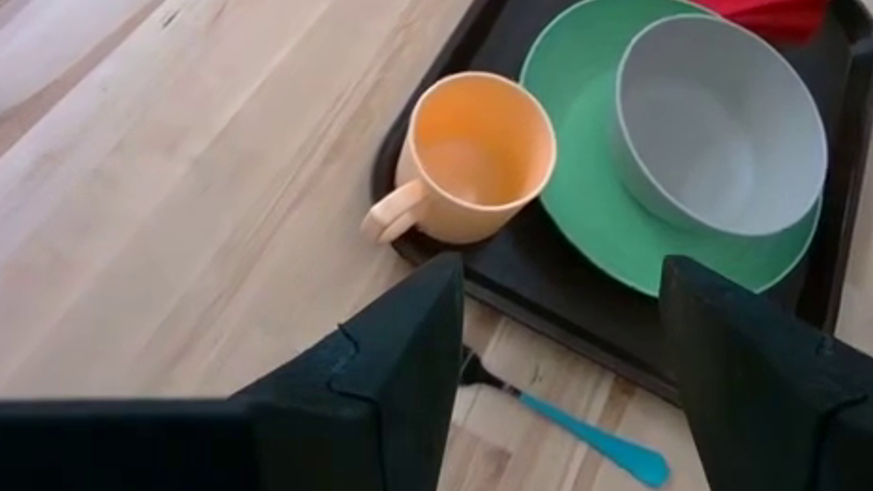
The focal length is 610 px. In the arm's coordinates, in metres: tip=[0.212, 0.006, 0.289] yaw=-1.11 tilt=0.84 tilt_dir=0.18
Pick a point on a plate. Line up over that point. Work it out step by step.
Plate: at (589, 205)
Spot straight below the gripper: (388, 418)
Gap right in the image ≈ 0.131 m
Gap up in the image ≈ 0.149 m
Image right, in the arm's axes = (cos(yaw), sin(yaw)) = (cos(-1.11), sin(-1.11)) = (0.445, -0.896)
Image up, in the arm's axes = (-sin(yaw), cos(yaw)) = (0.896, 0.445)
Move = gap right × image right + gap up × image up = 0.131 × (0.445, -0.896) + 0.149 × (0.896, 0.445) = (0.192, -0.051) m
New position = tip + move = (0.212, 0.006) + (0.192, -0.051) = (0.404, -0.045) m
Distance to move = √(0.192² + (-0.051)²) = 0.199 m
Lined up already (within 0.02 m)? 0.199 ≥ 0.02, so no
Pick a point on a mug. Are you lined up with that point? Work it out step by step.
Mug: at (471, 160)
Spot straight below the gripper: (388, 418)
Gap right in the image ≈ 0.039 m
Gap up in the image ≈ 0.168 m
Image right, in the arm's axes = (cos(yaw), sin(yaw)) = (cos(-1.11), sin(-1.11)) = (0.445, -0.896)
Image up, in the arm's axes = (-sin(yaw), cos(yaw)) = (0.896, 0.445)
Move = gap right × image right + gap up × image up = 0.039 × (0.445, -0.896) + 0.168 × (0.896, 0.445) = (0.168, 0.040) m
New position = tip + move = (0.212, 0.006) + (0.168, 0.040) = (0.380, 0.046) m
Distance to move = √(0.168² + 0.040²) = 0.173 m
Lined up (within 0.02 m)? 0.173 ≥ 0.02, so no
